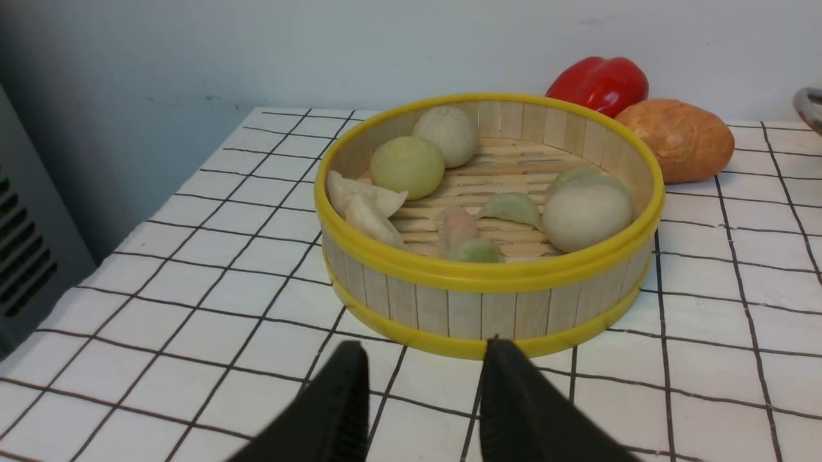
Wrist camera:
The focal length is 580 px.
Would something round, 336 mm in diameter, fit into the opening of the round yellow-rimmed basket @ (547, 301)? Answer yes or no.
no
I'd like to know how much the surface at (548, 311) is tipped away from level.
88°
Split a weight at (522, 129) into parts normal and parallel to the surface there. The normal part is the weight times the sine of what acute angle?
2°
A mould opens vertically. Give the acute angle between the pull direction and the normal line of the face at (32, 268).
89°
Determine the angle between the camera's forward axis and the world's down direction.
53°
